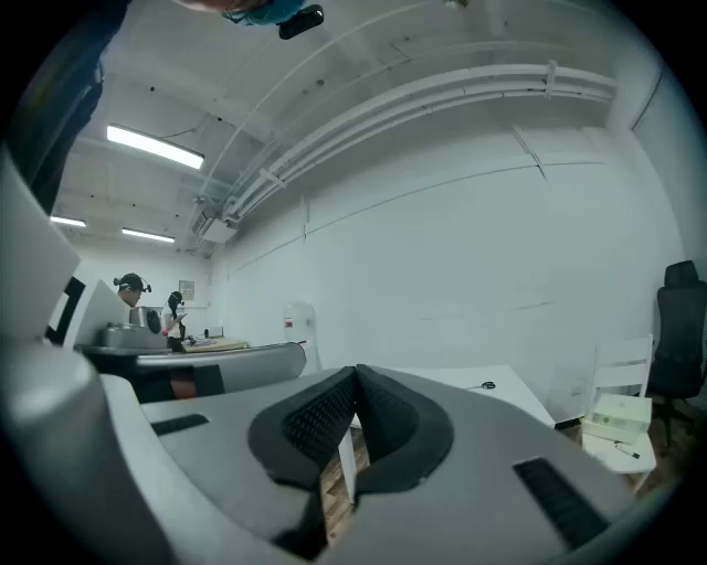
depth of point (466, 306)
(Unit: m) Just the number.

1.08

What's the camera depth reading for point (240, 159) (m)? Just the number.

1.97

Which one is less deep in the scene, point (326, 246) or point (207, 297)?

point (326, 246)

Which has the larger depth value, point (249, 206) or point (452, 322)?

point (249, 206)

